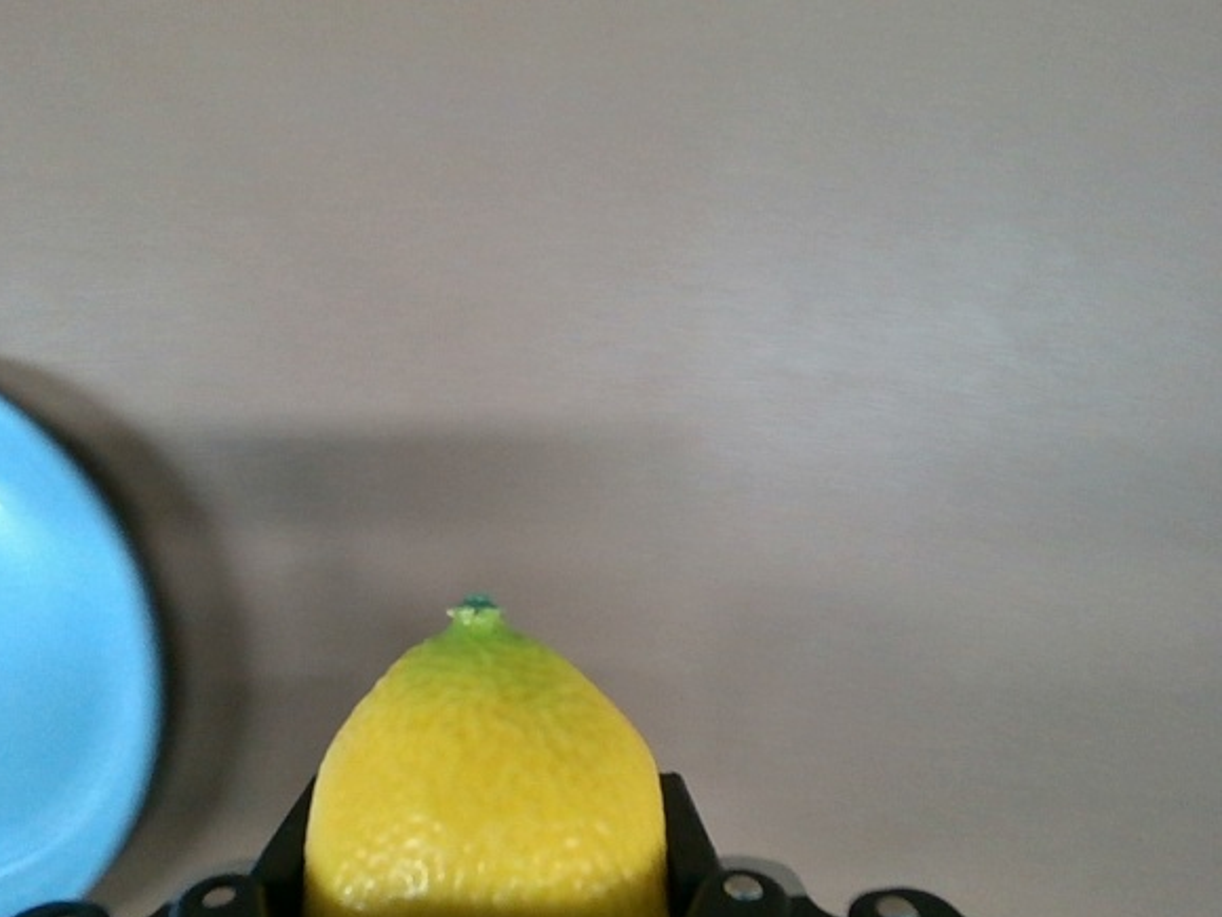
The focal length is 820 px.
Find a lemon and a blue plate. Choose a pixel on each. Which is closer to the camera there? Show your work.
Lemon: pixel (485, 842), depth ≈ 10.8 cm
Blue plate: pixel (15, 635), depth ≈ 25.5 cm
Comparison: 10.8 < 25.5
Closer to the camera: lemon
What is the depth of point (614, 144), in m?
0.232
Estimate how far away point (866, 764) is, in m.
0.249
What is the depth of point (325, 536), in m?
0.251
